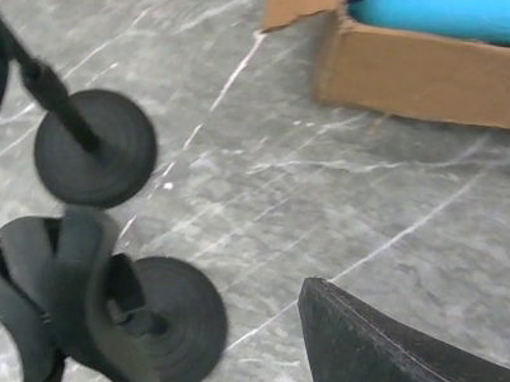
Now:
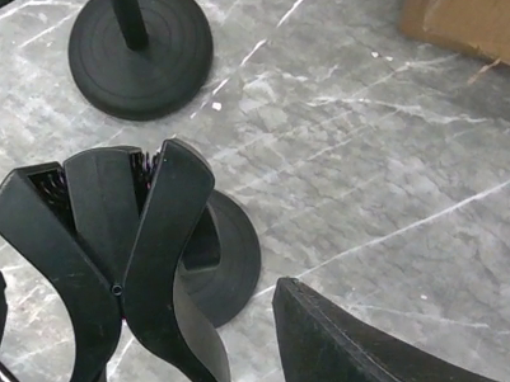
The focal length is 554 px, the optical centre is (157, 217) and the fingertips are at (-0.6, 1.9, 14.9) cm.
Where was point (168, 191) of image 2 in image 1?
[73, 238]
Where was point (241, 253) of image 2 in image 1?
[205, 311]
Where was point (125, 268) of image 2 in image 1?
[50, 300]
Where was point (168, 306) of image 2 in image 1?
[84, 324]
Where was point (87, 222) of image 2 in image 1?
[18, 271]
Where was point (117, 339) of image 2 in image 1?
[58, 362]
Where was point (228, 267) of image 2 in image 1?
[196, 325]
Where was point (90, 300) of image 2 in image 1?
[27, 329]
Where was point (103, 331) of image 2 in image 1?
[39, 352]
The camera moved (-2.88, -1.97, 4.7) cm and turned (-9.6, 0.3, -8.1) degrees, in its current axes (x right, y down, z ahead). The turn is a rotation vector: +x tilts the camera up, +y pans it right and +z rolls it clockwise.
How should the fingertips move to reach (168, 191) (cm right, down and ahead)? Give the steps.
In image 1: (73, 238)
Lens distortion: small
Without the rotation = (73, 238) rotated by (9.6, -0.3, 8.1) degrees = (74, 133)
Parallax in x = 74 - 168 = -94 px
Pixels from centre = 74 - 157 = -83 px
Depth = (focal length * move right - pixels from centre * move ahead) / parallax = (554 * (-2.88) - (-83) * 4.7) / (-94) = (-1595.52 - (-390.1)) / (-94) = -1205.42 / (-94) = 12.8 cm
Right of the camera = (x - centre x) * depth / focal length = (168 - 157) * 12.8 / 554 = 0.3 cm
Down from the camera = (y - centre y) * depth / focal length = (191 - 217) * 12.8 / 554 = -0.6 cm
Offset = (right, down, depth) - fingertips = (0.3, -0.6, 12.8) - (-0.6, 1.9, 14.9) = (0.9, -2.5, -2.1) cm
Is that point where the fingertips would close? no
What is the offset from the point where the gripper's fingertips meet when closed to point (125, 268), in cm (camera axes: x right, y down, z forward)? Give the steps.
In image 1: (50, 300)
Lens distortion: small
Without the rotation = (50, 300) rotated by (9.6, -0.3, 8.1) degrees = (44, 191)
Parallax in x = 44 - 125 = -81 px
Pixels from centre = 44 - 157 = -113 px
Depth = (focal length * move right - pixels from centre * move ahead) / parallax = (554 * (-2.88) - (-113) * 4.7) / (-81) = (-1595.52 - (-531.1)) / (-81) = -1064.42 / (-81) = 13.1 cm
Right of the camera = (x - centre x) * depth / focal length = (125 - 157) * 13.1 / 554 = -0.8 cm
Down from the camera = (y - centre y) * depth / focal length = (268 - 217) * 13.1 / 554 = 1.2 cm
Offset = (right, down, depth) - fingertips = (-0.8, 1.2, 13.1) - (-0.6, 1.9, 14.9) = (-0.2, -0.7, -1.8) cm
Is that point where the fingertips would close? maybe
